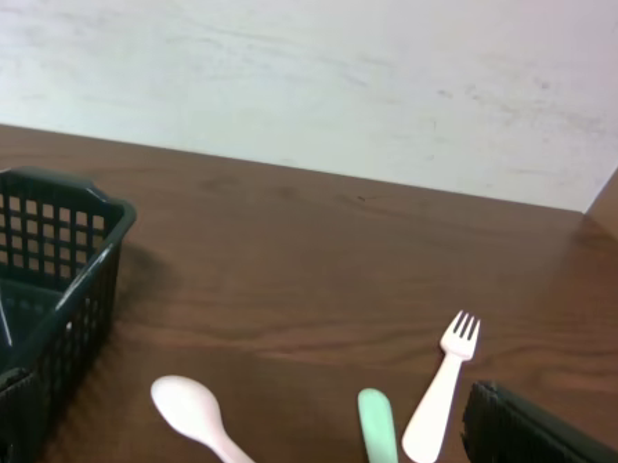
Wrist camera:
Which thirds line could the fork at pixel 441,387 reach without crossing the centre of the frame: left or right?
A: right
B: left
A
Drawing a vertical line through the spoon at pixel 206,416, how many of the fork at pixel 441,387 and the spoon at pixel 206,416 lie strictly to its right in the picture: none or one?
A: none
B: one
B
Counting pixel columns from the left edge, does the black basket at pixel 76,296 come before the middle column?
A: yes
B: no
A
